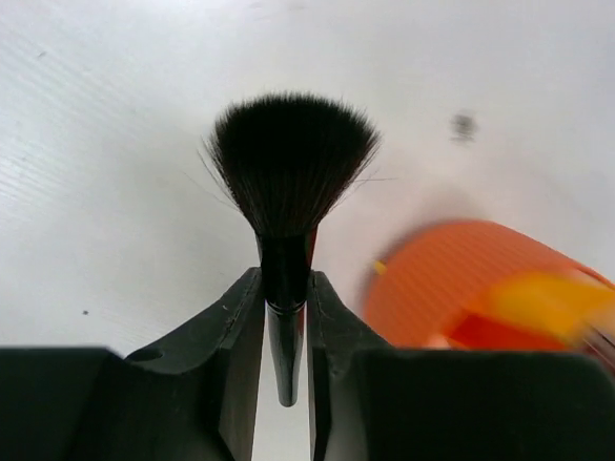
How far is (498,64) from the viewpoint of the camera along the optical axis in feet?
0.822

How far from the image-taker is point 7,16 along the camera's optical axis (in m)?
0.180

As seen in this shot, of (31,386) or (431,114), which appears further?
(431,114)

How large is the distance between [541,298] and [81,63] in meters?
0.244

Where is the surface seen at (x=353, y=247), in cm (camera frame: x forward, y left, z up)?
(27.6, -3.1, -1.1)

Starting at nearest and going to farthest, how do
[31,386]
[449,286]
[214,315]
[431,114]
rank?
[31,386], [214,315], [449,286], [431,114]

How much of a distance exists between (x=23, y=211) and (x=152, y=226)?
6.6 cm

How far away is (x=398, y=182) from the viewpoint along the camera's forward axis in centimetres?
26.5

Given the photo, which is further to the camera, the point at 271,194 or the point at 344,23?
the point at 344,23

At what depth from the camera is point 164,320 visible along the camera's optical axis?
10.34 inches

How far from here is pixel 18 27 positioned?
0.183 m

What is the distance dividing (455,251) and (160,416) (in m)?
0.227

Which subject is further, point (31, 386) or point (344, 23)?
point (344, 23)

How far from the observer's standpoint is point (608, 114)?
0.287m

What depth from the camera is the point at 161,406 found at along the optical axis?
1.90 inches

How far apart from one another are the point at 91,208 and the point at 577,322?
0.242 meters

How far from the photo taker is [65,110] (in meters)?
0.201

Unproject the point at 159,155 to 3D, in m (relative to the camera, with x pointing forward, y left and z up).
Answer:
(0.221, 0.080, 0.041)

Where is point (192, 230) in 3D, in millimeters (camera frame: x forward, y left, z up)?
(243, 68, 0)

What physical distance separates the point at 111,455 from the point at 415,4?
24.8 centimetres

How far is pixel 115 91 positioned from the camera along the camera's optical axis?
8.01 inches

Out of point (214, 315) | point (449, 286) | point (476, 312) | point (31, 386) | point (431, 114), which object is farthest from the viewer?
point (431, 114)

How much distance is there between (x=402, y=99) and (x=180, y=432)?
8.96 inches
